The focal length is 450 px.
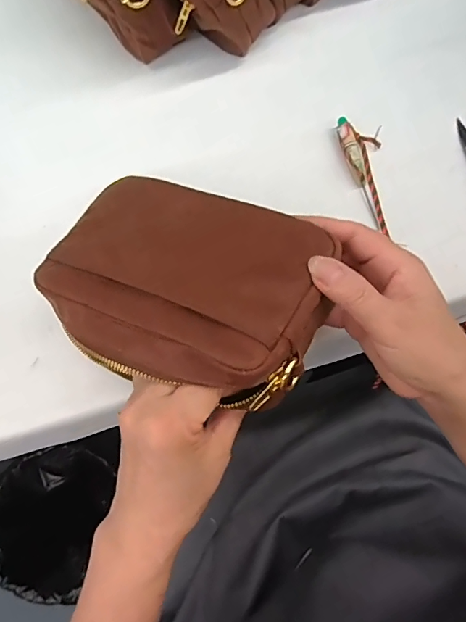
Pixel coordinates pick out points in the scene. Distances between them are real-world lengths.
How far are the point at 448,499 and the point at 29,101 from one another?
0.58 meters

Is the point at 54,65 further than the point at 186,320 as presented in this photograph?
Yes

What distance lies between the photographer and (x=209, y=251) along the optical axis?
0.28m

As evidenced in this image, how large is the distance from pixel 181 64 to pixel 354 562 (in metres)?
0.48

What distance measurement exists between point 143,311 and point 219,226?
74mm

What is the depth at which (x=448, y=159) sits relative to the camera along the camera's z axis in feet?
1.37

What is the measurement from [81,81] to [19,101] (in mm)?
64

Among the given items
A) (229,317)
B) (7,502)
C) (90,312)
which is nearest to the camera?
(229,317)

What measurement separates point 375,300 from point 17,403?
289mm

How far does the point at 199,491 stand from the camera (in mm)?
251

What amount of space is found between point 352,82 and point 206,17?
0.15 meters

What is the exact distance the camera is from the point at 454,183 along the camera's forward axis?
0.41 m

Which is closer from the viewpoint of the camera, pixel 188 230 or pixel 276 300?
pixel 276 300

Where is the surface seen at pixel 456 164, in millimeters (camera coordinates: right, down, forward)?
(202, -131, 411)

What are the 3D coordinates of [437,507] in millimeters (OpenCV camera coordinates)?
(206, 198, 449)

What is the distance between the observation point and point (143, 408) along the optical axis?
24.1cm

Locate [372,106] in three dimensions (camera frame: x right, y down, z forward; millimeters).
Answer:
(134, -196, 438)

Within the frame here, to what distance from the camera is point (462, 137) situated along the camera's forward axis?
41.9 centimetres

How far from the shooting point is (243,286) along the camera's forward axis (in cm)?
25.7

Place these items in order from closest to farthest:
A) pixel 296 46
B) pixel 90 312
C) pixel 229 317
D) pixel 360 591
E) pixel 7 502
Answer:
pixel 229 317 → pixel 90 312 → pixel 360 591 → pixel 296 46 → pixel 7 502

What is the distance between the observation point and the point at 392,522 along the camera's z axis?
18.07 inches

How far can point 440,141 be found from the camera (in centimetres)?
42.7

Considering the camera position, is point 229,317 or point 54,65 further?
point 54,65
